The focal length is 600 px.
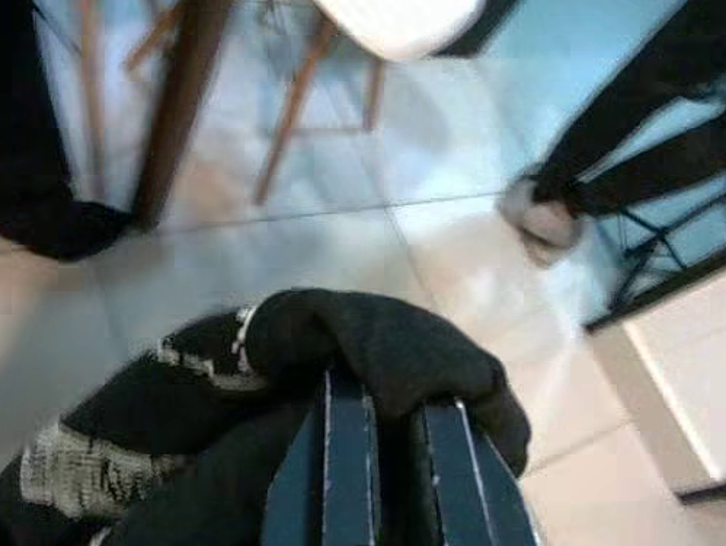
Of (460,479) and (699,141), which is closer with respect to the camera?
(460,479)

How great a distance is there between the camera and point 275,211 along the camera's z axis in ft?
3.66

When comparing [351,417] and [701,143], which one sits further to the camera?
[701,143]

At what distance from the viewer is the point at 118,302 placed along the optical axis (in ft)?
2.95

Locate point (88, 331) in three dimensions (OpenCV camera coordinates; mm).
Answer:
(-412, 87, 871)

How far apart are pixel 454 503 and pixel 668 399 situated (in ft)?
4.10

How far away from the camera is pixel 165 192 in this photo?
0.91 metres

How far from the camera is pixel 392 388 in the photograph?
3.34 inches

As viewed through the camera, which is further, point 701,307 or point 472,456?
point 701,307

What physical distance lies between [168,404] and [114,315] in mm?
834

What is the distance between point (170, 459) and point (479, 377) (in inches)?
3.62

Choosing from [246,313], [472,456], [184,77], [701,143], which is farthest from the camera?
[701,143]

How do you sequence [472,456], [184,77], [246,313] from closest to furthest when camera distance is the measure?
[472,456]
[246,313]
[184,77]

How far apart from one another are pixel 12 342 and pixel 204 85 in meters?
0.46

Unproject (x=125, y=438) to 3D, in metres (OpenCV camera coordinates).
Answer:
(-0.059, 0.042, 0.146)

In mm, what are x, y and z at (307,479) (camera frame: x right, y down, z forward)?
(-7, 25, 70)

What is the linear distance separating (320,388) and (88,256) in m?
0.95

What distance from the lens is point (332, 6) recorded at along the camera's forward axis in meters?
0.76

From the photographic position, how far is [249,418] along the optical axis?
106 mm

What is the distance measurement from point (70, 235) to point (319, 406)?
3.041 feet

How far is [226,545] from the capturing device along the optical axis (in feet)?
0.31

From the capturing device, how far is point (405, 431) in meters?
0.09

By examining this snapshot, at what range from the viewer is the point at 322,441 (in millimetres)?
75
